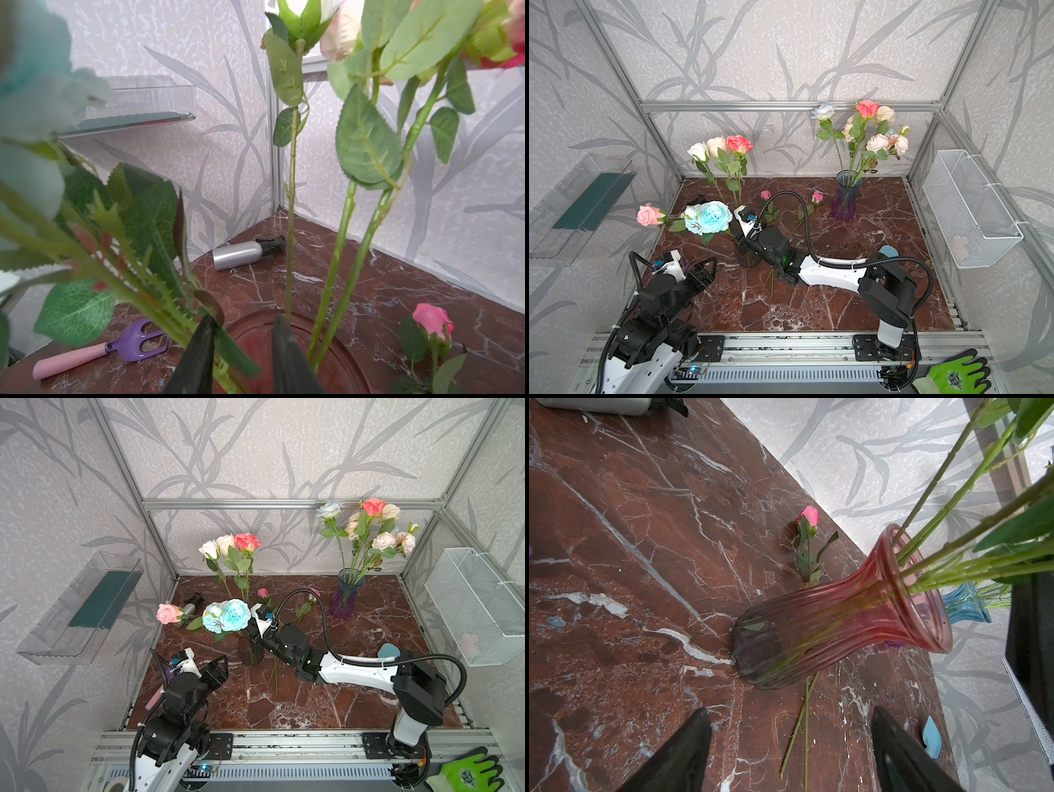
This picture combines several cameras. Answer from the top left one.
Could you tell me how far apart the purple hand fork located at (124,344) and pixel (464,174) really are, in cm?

66.5 cm

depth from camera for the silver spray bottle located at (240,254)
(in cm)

50.7 cm

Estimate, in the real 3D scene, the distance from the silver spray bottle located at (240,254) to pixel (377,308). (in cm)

27.9 cm

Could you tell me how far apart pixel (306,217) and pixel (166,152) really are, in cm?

43.5 cm

